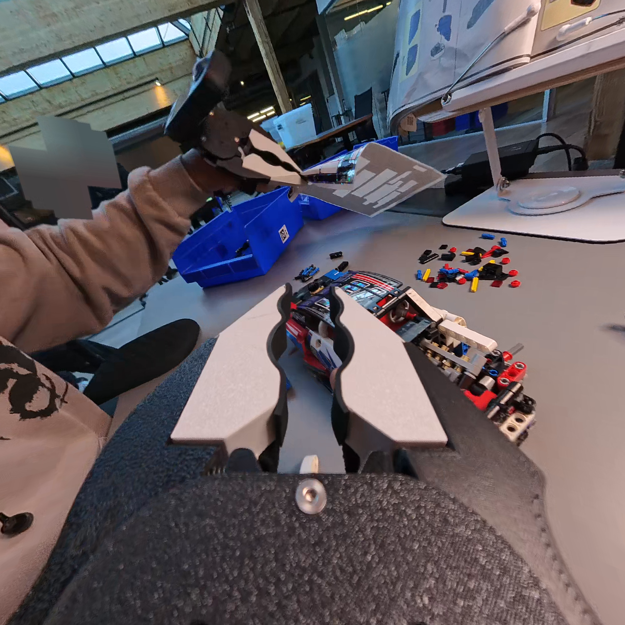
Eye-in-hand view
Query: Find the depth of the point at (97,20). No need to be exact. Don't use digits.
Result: Three hundred fifty-seven centimetres.
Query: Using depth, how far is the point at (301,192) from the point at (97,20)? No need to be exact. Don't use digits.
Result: Five hundred seventy centimetres.
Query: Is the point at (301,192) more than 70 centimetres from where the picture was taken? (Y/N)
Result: N.
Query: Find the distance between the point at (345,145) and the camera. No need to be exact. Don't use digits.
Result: Three hundred thirty-five centimetres.
